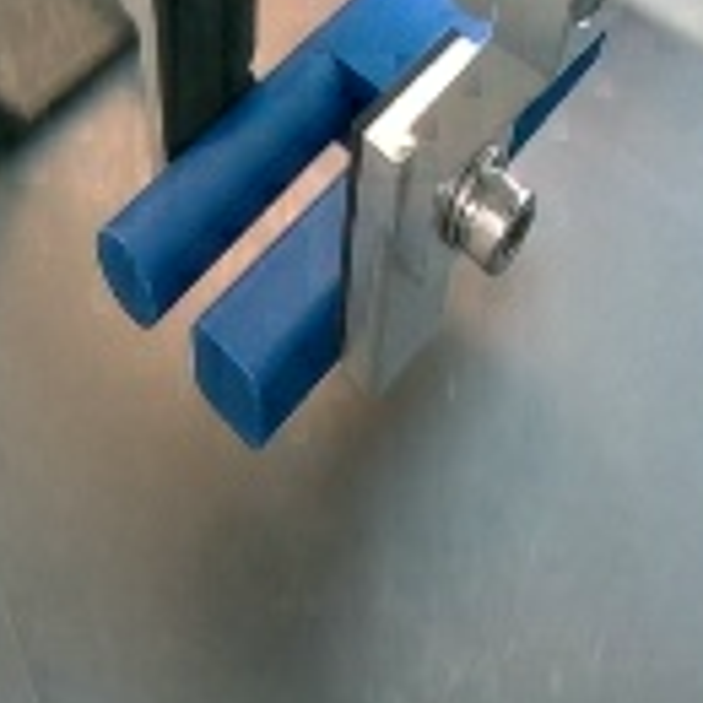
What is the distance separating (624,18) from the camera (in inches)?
10.32

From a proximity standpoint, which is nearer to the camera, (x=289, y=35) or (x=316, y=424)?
(x=316, y=424)

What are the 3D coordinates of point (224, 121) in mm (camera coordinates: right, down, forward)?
(-22, -30, 145)

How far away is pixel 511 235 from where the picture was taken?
11.3 centimetres

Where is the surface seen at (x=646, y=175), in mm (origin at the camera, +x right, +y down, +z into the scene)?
(75, -34, 230)

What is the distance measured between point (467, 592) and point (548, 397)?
4.2 centimetres

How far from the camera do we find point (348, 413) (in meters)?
0.186

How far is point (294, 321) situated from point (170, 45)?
0.129 feet

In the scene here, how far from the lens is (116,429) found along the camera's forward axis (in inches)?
7.00

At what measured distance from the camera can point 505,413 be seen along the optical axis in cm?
19.0

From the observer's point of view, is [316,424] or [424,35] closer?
[424,35]

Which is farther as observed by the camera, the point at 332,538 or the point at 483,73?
the point at 332,538

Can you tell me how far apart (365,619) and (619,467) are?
0.061 m

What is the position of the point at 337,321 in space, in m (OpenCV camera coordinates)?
(-0.002, -0.003, 0.131)

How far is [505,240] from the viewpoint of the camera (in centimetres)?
11.2

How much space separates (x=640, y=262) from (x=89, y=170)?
13.8 cm

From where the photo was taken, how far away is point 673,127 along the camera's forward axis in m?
0.240

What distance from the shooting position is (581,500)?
18.1 centimetres

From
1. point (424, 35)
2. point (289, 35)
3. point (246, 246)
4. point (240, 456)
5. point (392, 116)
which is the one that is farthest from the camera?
point (289, 35)

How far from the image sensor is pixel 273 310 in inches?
4.97

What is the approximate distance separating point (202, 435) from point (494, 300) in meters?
0.074

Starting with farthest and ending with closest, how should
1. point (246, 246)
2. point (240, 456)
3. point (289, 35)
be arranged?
point (289, 35)
point (246, 246)
point (240, 456)

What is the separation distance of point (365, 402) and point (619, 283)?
0.068 meters
